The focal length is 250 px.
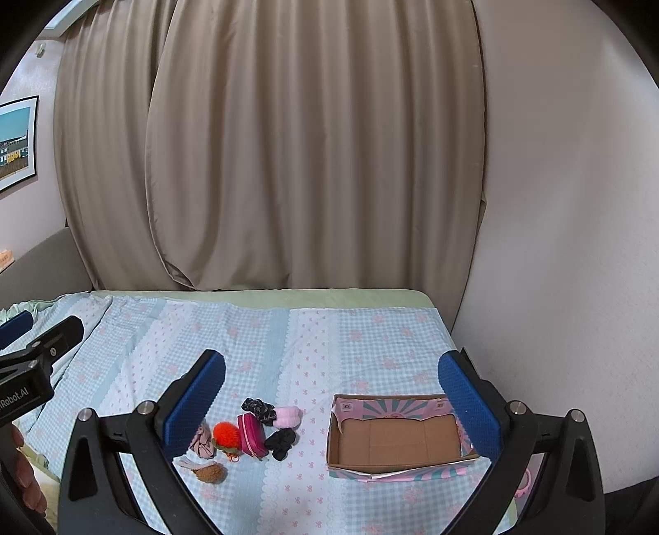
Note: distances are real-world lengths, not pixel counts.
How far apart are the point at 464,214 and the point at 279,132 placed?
754 mm

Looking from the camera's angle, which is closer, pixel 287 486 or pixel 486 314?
pixel 287 486

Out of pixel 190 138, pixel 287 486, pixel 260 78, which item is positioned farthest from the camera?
pixel 190 138

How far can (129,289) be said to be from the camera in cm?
111.4

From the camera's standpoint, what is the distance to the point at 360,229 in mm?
982

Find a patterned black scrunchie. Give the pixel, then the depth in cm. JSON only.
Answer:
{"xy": [258, 410], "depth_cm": 54.1}

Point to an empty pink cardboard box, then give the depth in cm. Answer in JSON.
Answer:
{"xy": [395, 442], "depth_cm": 48.2}

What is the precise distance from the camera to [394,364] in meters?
0.701

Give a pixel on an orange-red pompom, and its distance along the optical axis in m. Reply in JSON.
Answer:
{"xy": [226, 433], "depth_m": 0.463}

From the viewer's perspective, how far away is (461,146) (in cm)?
72.0

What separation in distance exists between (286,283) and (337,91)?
832 millimetres

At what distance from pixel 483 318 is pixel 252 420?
0.838 meters

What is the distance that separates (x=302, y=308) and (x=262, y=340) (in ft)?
0.699

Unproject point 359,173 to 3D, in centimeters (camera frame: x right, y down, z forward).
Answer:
(10.9, -40.1, 87.3)

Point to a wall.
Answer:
[569,206]

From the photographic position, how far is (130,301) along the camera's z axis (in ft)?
3.146

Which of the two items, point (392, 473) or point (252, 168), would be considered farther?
point (252, 168)

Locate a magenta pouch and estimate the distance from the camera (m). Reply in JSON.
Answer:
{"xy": [252, 439], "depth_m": 0.456}

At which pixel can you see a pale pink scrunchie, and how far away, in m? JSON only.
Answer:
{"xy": [287, 416], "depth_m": 0.531}

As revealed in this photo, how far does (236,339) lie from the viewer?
31.34 inches

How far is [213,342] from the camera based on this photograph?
2.556 ft

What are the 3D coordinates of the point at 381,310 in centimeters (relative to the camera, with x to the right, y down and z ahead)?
(18.9, 10.3, 91.7)

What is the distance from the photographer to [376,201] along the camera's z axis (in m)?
0.936
